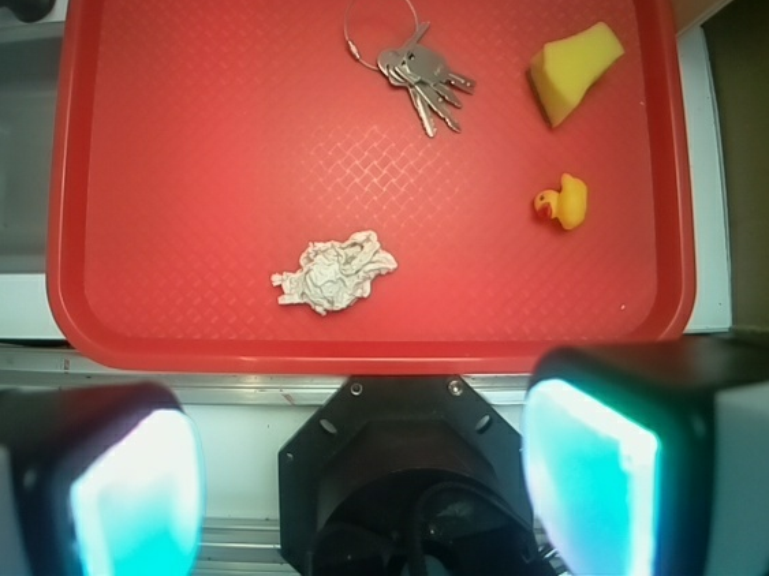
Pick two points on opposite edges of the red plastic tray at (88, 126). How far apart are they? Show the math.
Actual size ≈ 41.3 cm
Opposite edges: (53, 148), (686, 148)
Size in pixels = 686 - 53 = 633 px
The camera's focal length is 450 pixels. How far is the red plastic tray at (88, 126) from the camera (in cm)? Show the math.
Depth = focal length · actual size / size in pixels = 450 · 41.3 / 633 = 29.4 cm
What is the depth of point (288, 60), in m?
0.297
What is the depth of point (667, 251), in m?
0.290
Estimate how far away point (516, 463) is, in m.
0.257
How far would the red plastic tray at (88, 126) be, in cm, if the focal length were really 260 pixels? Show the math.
Depth = focal length · actual size / size in pixels = 260 · 41.3 / 633 = 17.0 cm
